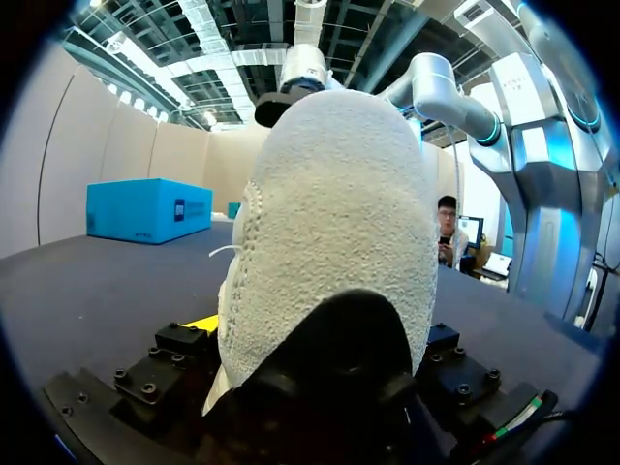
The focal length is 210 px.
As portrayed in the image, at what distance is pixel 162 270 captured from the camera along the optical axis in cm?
22.4

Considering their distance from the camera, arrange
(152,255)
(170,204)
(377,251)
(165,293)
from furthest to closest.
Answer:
(170,204), (152,255), (165,293), (377,251)

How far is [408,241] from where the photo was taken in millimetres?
61

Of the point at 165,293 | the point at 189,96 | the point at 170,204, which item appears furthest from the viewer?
the point at 189,96

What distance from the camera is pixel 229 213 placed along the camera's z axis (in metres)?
1.961

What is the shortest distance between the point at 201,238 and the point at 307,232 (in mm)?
491

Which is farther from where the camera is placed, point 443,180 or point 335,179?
point 443,180

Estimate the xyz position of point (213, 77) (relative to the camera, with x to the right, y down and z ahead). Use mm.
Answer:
(-2335, -3916, 3494)

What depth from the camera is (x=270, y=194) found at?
0.217ft

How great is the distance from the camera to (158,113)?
393.3 centimetres

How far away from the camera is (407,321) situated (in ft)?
0.192

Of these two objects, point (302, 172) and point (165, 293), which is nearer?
point (302, 172)

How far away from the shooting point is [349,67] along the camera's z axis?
3524 mm

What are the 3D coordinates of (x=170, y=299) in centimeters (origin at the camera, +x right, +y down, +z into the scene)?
(-13.2, 6.0, 15.8)

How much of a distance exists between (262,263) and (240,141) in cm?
277.2

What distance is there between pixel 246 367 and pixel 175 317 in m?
0.116

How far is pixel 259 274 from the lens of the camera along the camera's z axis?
6.2cm

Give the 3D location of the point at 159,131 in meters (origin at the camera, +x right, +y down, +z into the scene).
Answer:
(-1.830, -1.300, 1.765)

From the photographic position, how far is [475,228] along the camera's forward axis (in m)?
1.780

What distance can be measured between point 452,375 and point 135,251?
0.439m

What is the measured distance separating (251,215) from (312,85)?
357 millimetres

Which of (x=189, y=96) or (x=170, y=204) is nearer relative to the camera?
(x=170, y=204)
